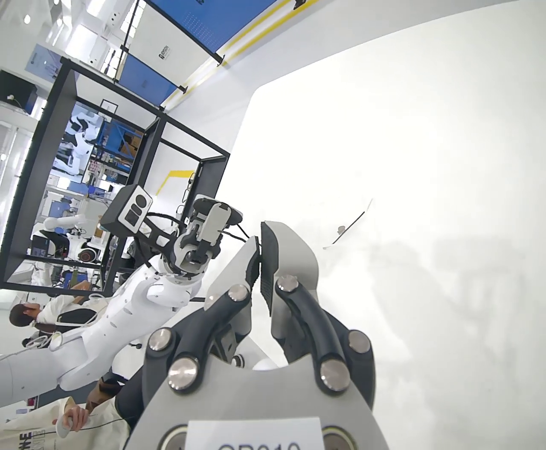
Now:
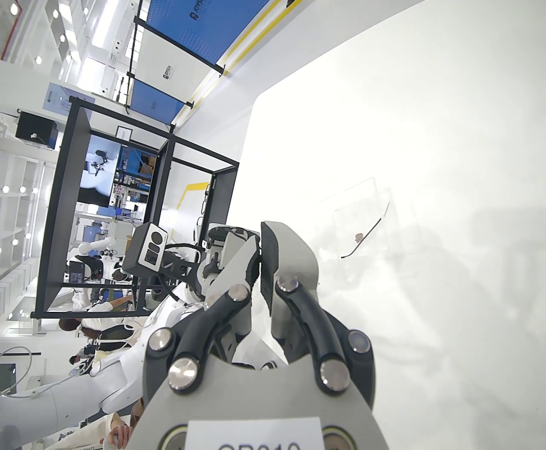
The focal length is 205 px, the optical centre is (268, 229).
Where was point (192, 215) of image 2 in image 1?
[172, 203]
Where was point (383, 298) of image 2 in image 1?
[357, 289]
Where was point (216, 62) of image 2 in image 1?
[216, 51]
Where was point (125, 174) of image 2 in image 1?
[103, 151]
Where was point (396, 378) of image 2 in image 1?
hidden
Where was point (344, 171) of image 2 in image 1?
[333, 170]
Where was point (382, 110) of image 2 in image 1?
[375, 117]
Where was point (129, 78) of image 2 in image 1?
[122, 52]
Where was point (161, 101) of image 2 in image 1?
[153, 80]
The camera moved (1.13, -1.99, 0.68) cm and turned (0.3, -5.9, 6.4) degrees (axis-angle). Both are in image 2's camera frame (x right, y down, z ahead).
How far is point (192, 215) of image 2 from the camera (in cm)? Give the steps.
Same point in image 1: (172, 203)
Lens distortion: small
Corrected for the turn = (172, 203) rotated by (-0.3, 5.9, -6.4) degrees = (195, 214)
Parallax in x = 195 − 192 = 3 px, too small to triangulate
Depth ≈ 290.3 cm
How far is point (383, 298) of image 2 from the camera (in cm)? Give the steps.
Same point in image 1: (357, 289)
Lens distortion: small
Corrected for the turn = (357, 289) rotated by (-0.3, 5.9, -6.4) degrees = (390, 281)
Parallax in y = 281 − 298 = -17 px
Pixels from centre = 281 − 229 = 52 px
Depth = (focal length × move down − pixels from centre × move ahead) / parallax = (205 × (-1.99) − 52 × 0.68) / (-17) = (-407.95 − 35.36) / (-17) = -443.31 / (-17) = 26.1 cm
